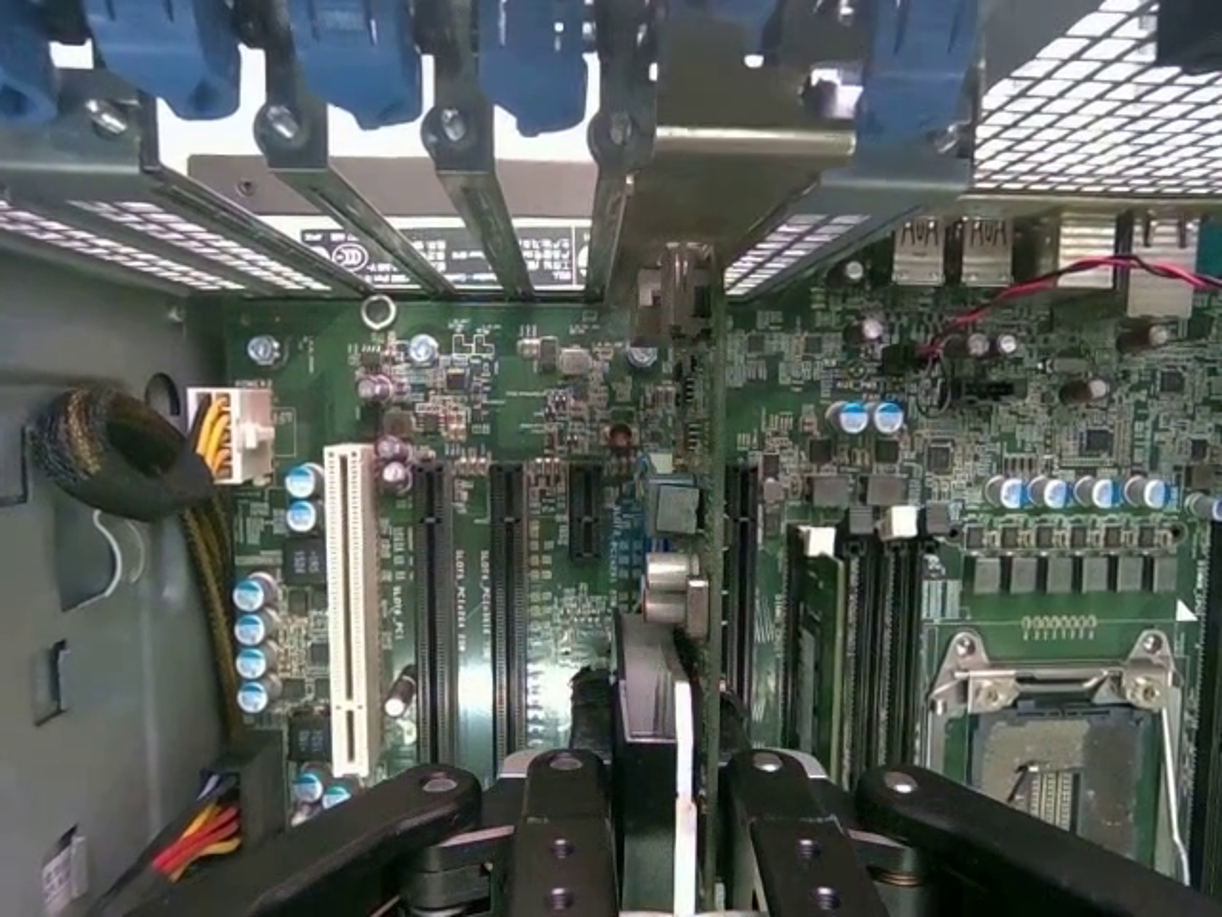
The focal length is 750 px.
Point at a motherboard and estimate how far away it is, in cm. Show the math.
Pixel: (961, 530)
Edge pixels: (238, 548), (1207, 586)
Span in the image = √((1207 − 238)² + (586 − 548)²) = 970 px
Real span ≈ 27.3 cm
Distance from the camera = focal length × real span ÷ span in the image = 750 × 27.3 ÷ 970 = 21.1 cm
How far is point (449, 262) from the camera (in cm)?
20.0
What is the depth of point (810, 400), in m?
0.205
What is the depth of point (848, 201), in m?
0.101
